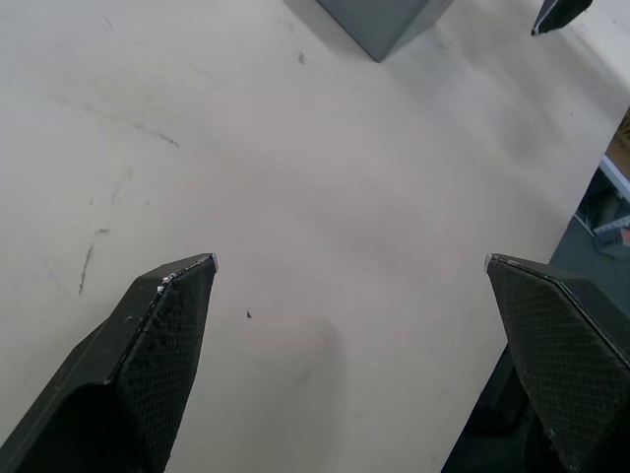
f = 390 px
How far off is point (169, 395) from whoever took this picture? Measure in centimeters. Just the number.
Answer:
7.0
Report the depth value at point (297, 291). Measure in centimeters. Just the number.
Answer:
13.0
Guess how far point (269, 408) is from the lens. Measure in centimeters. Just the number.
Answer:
10.9
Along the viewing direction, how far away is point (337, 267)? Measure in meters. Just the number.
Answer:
0.141
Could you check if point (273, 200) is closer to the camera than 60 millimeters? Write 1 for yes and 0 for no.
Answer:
0
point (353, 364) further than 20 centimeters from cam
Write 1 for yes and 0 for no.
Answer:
0
